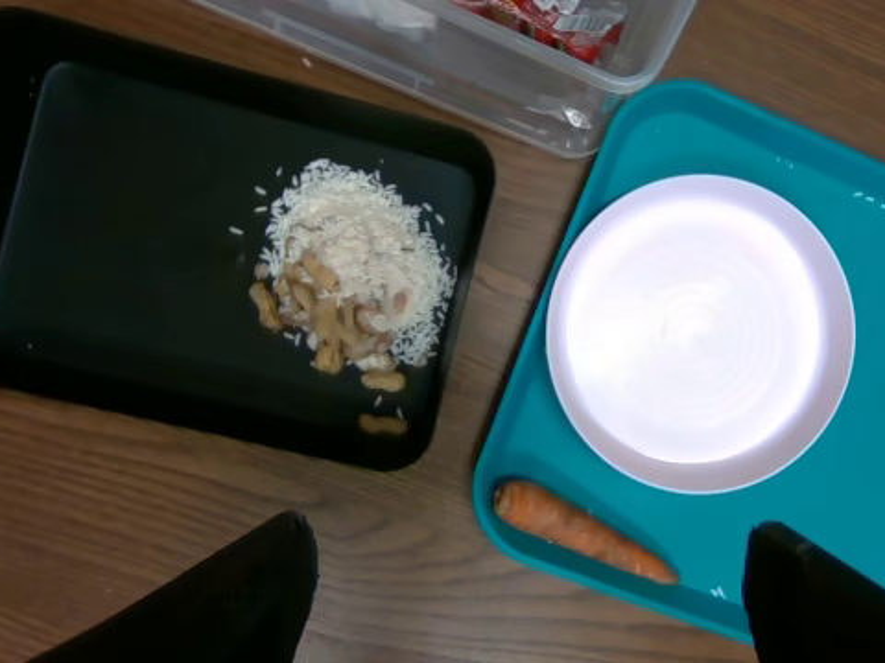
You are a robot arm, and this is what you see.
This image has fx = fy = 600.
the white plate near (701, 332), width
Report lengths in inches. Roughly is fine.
7 inches

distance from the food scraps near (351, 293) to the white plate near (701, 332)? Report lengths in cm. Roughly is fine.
21 centimetres

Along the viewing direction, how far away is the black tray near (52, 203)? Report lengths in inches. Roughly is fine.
13 inches

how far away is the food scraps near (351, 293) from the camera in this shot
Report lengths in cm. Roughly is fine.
34 centimetres

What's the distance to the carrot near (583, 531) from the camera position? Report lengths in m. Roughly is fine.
0.34 metres

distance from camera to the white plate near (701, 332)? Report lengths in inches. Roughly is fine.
15 inches

